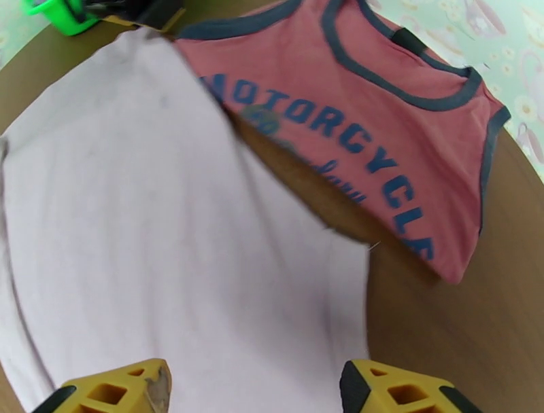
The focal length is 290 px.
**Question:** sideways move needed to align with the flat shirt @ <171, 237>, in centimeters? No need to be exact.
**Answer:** 7 to the left

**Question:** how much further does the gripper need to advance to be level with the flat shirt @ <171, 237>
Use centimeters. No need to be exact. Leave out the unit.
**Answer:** 11

